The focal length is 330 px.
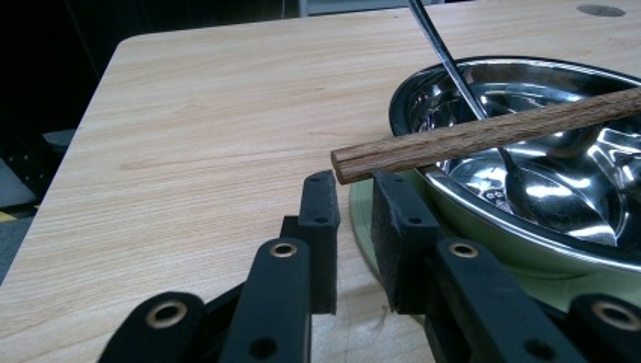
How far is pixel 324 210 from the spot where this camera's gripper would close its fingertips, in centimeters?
3.3

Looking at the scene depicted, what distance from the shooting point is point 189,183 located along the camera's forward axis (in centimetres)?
18.5

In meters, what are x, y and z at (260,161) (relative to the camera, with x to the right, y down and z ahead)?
(-0.036, -0.013, 0.198)

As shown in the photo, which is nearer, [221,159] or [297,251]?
[297,251]

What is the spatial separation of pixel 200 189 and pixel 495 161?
0.158 m

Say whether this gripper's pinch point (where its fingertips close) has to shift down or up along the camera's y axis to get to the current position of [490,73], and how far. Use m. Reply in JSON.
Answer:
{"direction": "up", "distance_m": 0.066}

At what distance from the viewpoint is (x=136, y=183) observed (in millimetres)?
185

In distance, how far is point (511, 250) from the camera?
123 mm

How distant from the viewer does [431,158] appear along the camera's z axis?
100mm

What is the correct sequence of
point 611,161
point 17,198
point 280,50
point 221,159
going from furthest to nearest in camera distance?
point 17,198 → point 280,50 → point 221,159 → point 611,161

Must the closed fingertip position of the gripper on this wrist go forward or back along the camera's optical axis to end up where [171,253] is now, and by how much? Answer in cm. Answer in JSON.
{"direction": "forward", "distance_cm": 3.7}

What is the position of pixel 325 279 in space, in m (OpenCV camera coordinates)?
(0.001, 0.023, 0.079)

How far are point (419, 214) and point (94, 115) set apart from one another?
0.251m

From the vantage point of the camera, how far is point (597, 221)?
5.67 inches

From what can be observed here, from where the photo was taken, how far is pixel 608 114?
122 millimetres

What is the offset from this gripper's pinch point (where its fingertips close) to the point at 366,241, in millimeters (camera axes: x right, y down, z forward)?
(11, 20, 37)

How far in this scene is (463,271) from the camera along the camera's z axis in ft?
0.208

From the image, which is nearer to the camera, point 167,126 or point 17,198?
point 167,126

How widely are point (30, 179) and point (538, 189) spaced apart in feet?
4.447

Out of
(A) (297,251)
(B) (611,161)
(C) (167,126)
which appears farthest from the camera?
(C) (167,126)

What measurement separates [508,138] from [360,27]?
295 millimetres

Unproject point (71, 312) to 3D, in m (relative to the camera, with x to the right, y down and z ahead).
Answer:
(-0.100, 0.052, 0.131)

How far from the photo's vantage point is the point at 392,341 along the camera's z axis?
0.122 metres

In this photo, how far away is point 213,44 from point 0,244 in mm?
1017

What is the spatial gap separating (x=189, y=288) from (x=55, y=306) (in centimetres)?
5.3

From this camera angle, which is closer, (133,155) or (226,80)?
(133,155)

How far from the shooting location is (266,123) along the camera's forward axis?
0.745 ft
